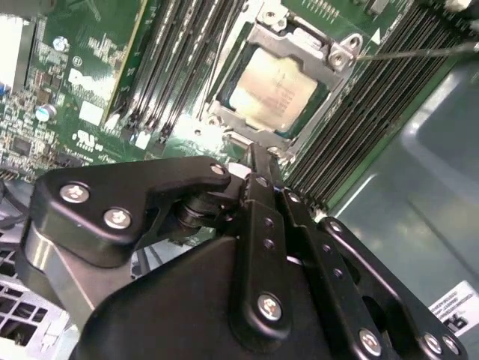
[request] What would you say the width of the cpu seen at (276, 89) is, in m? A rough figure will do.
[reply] The breadth of the cpu seen at (276, 89) is about 0.04 m.
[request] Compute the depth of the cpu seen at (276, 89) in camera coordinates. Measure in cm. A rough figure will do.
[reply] The estimated depth of the cpu seen at (276, 89) from the camera is 18 cm.
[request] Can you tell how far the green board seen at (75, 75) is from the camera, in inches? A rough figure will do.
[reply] Looking through the camera, the green board seen at (75, 75) is about 7 in away.
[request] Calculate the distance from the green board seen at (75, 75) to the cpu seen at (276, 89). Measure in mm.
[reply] The distance separating the green board seen at (75, 75) and the cpu seen at (276, 89) is roughly 123 mm.
